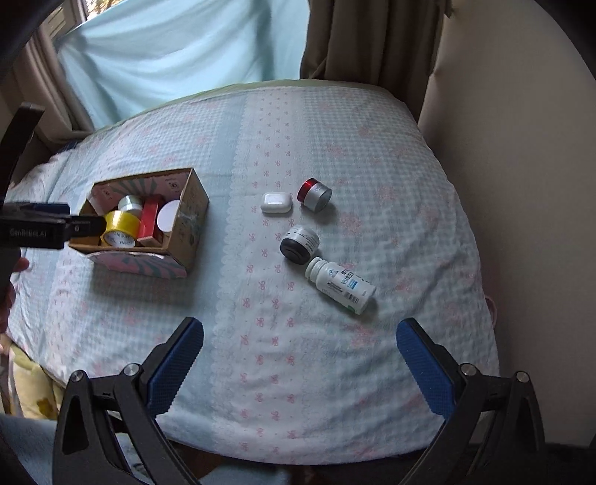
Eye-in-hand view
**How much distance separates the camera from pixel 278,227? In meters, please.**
0.419 meters.

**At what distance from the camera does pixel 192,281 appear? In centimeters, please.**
37.9 centimeters.

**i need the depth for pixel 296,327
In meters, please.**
0.340 meters.

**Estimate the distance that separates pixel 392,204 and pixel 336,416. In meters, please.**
0.394 meters.

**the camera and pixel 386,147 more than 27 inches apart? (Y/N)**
N.

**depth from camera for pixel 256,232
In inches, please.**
16.4 inches.

